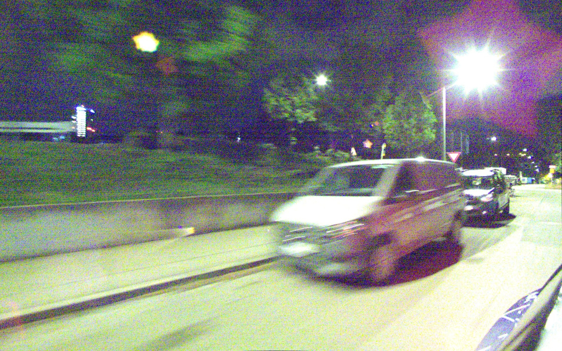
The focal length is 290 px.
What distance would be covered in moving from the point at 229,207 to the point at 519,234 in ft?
24.8

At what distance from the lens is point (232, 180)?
901 cm

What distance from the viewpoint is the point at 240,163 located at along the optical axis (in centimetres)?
1038

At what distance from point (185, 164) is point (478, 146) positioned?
74732 mm

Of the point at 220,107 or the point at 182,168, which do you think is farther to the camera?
the point at 220,107

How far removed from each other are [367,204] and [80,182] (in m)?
6.13

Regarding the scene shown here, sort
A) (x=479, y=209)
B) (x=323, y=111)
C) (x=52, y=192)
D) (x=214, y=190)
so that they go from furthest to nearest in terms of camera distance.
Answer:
1. (x=323, y=111)
2. (x=479, y=209)
3. (x=214, y=190)
4. (x=52, y=192)

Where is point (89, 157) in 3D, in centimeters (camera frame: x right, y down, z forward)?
(-505, -37, 781)

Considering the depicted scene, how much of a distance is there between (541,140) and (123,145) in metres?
52.6

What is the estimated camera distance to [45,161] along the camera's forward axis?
23.6 feet

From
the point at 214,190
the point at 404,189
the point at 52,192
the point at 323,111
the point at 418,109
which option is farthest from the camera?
the point at 418,109

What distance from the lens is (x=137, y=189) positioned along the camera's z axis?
6.74m

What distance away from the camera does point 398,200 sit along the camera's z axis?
4.68 metres

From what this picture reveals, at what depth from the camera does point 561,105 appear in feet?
137

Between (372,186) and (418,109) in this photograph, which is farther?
(418,109)

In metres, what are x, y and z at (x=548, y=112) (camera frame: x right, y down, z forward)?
(36.45, -7.76, 38.99)

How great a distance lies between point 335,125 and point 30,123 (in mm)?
14242

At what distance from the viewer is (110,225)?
5972mm

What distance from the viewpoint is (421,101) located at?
2336cm

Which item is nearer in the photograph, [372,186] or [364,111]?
[372,186]

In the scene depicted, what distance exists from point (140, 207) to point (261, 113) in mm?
50366

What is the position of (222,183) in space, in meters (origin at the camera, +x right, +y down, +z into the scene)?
(-1.63, 0.31, 8.53)

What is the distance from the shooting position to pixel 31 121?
29.2ft
